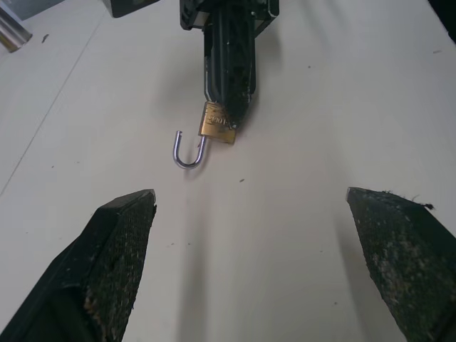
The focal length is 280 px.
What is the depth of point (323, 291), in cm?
11.8
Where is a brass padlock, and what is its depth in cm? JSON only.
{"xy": [214, 127], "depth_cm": 17.8}
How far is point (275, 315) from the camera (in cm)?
12.1
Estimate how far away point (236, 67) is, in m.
0.17
